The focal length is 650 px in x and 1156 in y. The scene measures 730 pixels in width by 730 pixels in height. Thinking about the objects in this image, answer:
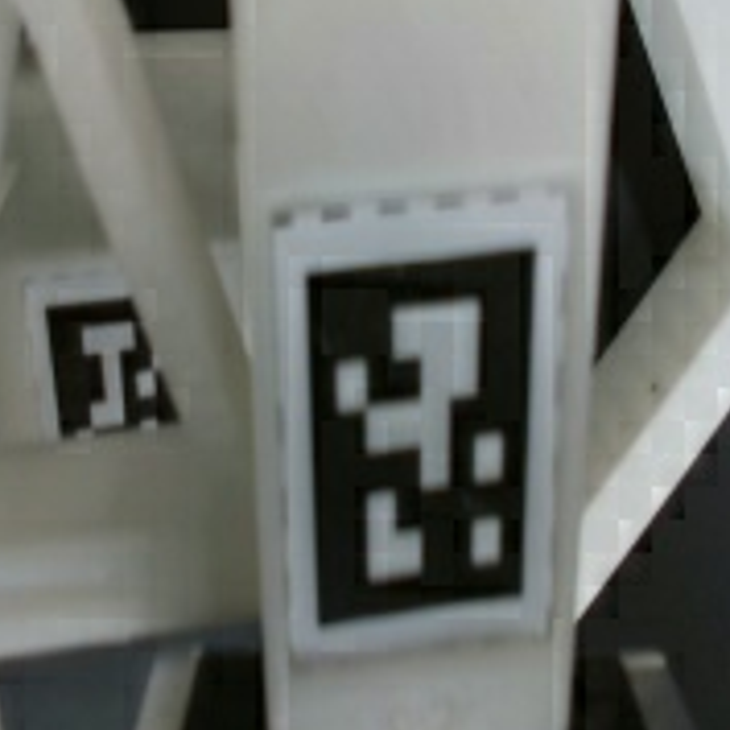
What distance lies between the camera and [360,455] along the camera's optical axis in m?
0.062

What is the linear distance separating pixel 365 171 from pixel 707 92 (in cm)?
17.5

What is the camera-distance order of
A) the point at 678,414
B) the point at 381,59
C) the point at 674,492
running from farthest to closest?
the point at 674,492 → the point at 678,414 → the point at 381,59

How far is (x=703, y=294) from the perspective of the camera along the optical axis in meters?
0.222

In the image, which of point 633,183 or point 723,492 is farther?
point 723,492

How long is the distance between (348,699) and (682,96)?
186mm

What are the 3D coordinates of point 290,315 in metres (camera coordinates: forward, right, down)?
(0.058, -0.007, -0.003)

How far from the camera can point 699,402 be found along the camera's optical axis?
0.723ft

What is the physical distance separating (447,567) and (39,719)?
0.711ft

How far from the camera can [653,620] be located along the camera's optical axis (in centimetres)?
28.0

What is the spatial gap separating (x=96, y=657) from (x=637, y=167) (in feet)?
0.693

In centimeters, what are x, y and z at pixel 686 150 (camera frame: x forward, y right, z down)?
(22.2, 10.9, -4.1)

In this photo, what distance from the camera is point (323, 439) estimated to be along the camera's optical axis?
6.1 cm

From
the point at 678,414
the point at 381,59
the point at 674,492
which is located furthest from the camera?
the point at 674,492

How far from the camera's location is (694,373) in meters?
0.218

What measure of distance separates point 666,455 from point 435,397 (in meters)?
0.188

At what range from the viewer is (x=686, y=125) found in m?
0.214

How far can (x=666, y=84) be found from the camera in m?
0.213

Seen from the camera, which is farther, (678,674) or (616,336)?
(678,674)

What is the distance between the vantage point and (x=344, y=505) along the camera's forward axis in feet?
0.205

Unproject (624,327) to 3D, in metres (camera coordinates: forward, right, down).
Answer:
(0.237, 0.094, -0.008)
